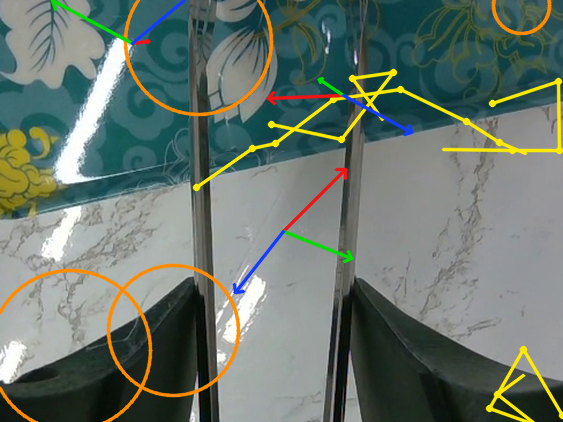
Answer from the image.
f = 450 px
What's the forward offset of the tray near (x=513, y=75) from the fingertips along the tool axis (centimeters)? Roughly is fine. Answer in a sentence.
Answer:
The forward distance from the fingertips along the gripper's pointing direction to the tray near (x=513, y=75) is 10 centimetres.
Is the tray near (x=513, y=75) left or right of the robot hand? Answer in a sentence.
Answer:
In this image, the tray near (x=513, y=75) sits on the gripper's right.
